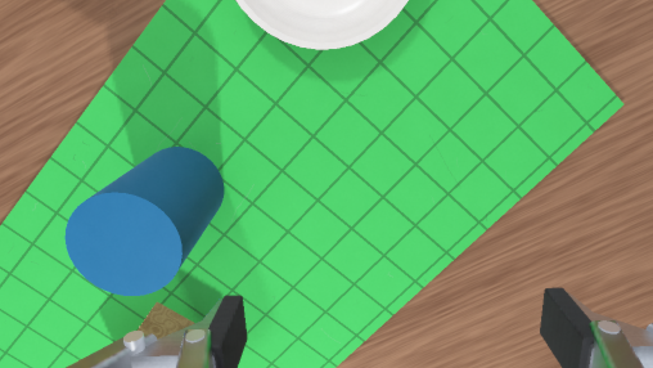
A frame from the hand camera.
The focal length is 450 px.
How far from the camera would you say the cylinder at pixel (145, 221) is? [cm] Just the number.
=> 18.5
What depth would a depth sensor at the camera report for the spot at pixel (50, 111)? [cm] Just the number.
=> 24.9
How far does the spot at pixel (500, 72) lie from the point of view of this shot? [cm] Just the number.
=> 23.3
